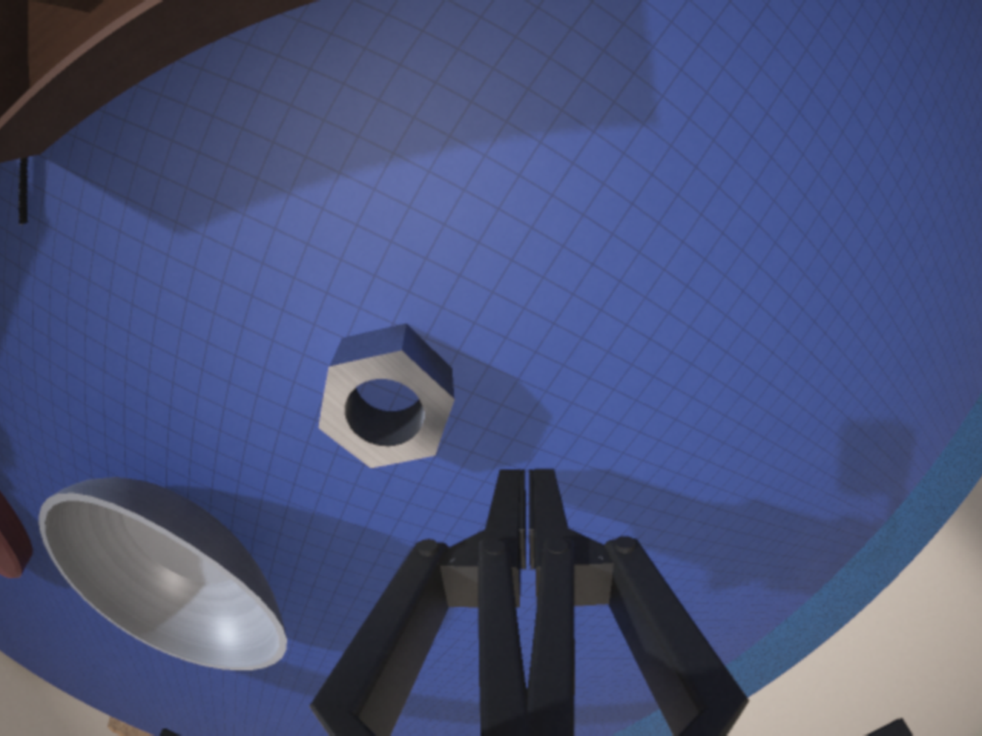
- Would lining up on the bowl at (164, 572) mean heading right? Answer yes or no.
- no
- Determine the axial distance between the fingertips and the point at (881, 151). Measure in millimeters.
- ~15 millimeters
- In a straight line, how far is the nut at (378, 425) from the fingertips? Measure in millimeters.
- ~49 millimeters
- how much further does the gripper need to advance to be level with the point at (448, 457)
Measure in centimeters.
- ~0.8 centimeters
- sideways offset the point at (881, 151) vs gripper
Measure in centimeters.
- right by 13.0 centimeters
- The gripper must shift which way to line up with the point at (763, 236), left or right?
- right
